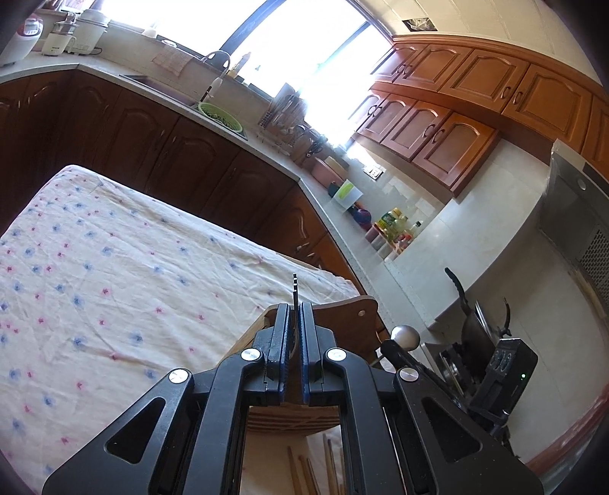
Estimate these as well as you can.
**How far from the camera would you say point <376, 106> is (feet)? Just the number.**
4.5

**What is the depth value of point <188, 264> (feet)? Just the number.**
1.1

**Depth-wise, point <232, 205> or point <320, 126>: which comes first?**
point <232, 205>

